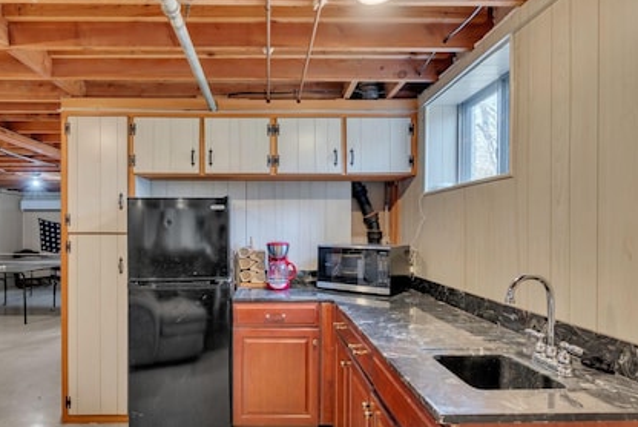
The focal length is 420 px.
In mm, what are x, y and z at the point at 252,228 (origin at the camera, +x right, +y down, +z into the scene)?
(-550, 128, 3370)

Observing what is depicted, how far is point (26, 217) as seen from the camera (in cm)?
1008

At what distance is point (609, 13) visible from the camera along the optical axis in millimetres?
1501

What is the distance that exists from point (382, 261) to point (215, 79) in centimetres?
162

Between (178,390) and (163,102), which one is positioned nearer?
(178,390)

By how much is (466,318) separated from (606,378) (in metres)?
0.85

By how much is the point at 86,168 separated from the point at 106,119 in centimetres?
38

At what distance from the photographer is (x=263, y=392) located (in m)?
2.63

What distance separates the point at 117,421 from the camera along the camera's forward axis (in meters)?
2.80

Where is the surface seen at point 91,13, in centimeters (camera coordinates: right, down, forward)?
(-112, -97, 205)

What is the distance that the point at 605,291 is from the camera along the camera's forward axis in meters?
1.46

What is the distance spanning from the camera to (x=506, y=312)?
2.00 metres

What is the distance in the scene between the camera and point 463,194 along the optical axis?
97.0 inches

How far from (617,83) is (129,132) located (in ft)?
9.07

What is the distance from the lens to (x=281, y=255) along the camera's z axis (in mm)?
3133

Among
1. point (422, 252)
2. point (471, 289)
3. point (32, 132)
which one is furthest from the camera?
point (32, 132)

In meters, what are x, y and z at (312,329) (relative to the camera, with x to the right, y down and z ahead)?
(-0.05, 0.76, 2.67)

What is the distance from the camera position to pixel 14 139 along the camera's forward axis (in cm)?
423

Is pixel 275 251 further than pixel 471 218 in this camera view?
Yes

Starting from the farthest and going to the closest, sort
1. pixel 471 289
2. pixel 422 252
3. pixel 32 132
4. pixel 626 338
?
1. pixel 32 132
2. pixel 422 252
3. pixel 471 289
4. pixel 626 338

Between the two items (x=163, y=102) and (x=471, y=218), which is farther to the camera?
(x=163, y=102)

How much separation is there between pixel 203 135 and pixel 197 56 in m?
0.72

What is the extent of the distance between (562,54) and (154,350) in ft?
8.41
